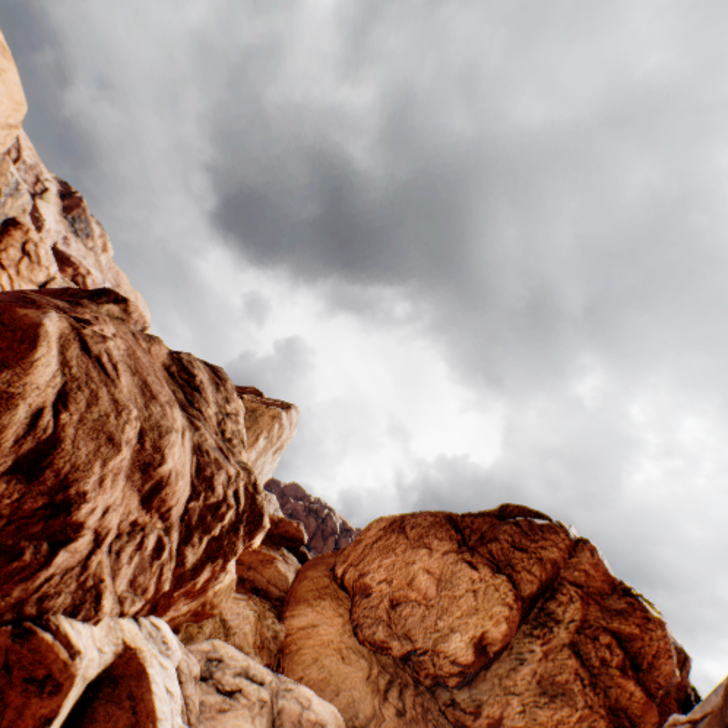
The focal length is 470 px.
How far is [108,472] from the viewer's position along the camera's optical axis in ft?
46.6

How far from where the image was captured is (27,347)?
492 inches

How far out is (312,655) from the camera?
3274 centimetres

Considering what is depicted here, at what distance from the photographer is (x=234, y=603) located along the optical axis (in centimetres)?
3367

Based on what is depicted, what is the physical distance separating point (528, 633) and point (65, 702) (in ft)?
81.9

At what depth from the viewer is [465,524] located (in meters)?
36.3

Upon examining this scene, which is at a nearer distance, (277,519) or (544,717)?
(544,717)

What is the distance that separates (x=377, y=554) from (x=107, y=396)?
1006 inches

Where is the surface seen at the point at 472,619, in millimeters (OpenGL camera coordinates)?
(6241, -14676, -28359)

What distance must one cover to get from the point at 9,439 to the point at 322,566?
30.4m

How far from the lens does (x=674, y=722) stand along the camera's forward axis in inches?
558

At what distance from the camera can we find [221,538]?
1963 centimetres

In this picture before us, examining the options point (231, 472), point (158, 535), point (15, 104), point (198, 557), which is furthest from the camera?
point (231, 472)

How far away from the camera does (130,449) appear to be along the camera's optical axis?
15339 mm

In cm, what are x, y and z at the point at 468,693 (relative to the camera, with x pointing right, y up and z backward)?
(601, -1909, -2877)

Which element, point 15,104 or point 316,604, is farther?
point 316,604

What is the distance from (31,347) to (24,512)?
433 cm

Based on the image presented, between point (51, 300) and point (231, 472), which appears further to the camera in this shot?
point (231, 472)

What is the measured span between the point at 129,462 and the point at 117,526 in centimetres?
198

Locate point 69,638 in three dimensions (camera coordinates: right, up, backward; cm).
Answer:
(-778, -716, -1250)

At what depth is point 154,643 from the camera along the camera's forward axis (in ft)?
53.9

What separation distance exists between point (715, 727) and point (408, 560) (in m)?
24.7

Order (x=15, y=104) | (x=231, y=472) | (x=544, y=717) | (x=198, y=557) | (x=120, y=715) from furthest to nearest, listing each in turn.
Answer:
(x=544, y=717) → (x=231, y=472) → (x=198, y=557) → (x=120, y=715) → (x=15, y=104)
